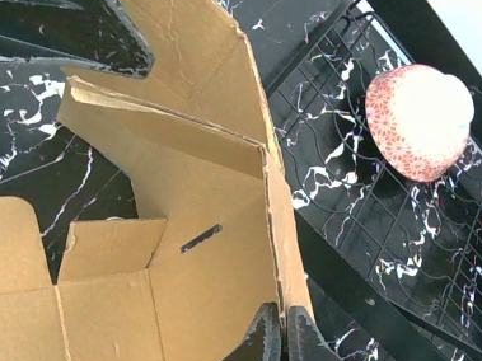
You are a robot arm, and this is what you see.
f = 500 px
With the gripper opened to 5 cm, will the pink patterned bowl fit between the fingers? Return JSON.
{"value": false}

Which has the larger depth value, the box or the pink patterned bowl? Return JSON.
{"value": "pink patterned bowl"}

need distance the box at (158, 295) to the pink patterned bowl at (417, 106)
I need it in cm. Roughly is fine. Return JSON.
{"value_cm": 28}

